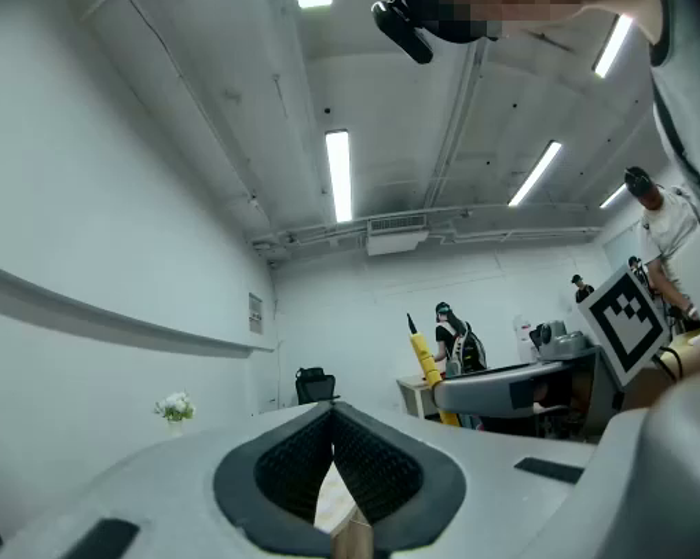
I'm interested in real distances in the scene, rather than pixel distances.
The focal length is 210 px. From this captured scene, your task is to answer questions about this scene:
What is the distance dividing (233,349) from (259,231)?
1783mm

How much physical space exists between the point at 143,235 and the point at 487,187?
497.2 centimetres

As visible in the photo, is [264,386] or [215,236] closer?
[215,236]

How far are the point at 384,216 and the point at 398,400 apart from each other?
9.194ft

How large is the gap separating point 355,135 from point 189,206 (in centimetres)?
198.6

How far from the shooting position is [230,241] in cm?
240.9

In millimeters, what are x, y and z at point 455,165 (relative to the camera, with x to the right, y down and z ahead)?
(1707, -1849, 3002)

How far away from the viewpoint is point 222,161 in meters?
1.825

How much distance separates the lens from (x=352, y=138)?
2270mm

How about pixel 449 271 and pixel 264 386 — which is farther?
pixel 449 271

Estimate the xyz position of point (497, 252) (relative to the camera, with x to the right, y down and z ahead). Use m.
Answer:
(3.043, -0.616, 3.877)

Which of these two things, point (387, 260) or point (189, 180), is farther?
point (387, 260)

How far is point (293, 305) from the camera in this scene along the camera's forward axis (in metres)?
3.559

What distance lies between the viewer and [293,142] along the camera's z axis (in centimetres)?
207.8

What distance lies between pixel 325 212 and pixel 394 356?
2492 millimetres

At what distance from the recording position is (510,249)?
3.905 m

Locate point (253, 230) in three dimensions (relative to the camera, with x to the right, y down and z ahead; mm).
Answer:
(-1431, -770, 2901)

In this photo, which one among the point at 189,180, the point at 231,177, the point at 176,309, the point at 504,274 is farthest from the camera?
the point at 504,274

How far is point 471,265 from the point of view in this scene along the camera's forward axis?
377.0 centimetres

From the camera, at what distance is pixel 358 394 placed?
9.714 ft

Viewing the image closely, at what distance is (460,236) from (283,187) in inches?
114.75

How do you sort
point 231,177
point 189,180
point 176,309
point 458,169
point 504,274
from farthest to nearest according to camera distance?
point 504,274, point 458,169, point 231,177, point 189,180, point 176,309

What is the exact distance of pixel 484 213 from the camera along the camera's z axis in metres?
3.963
